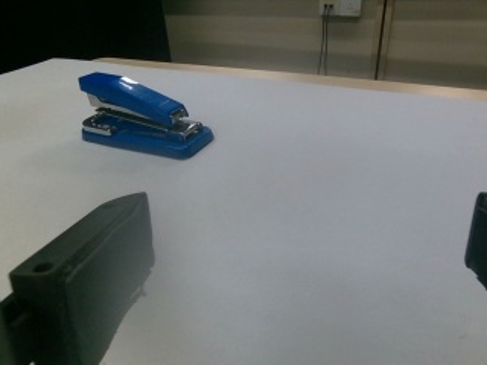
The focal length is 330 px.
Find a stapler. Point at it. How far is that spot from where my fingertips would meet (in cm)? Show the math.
Where the fingertips would meet: at (304, 201), depth: about 11.2 cm
Stapler: at (137, 122), depth: about 30.5 cm
Forward = object depth - fingertip depth = 30.5 - 11.2 = 19.3 cm
Right of the fingertips: about -13.9 cm
Down from the fingertips: about -6.1 cm
Total distance = sqrt(forward^2 + right^2 + down^2) = sqrt(19.3^2 + (-13.9)^2 + (-6.1)^2) = 24.6 cm
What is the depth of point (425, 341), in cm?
14.7
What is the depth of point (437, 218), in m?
0.21
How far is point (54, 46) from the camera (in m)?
0.95
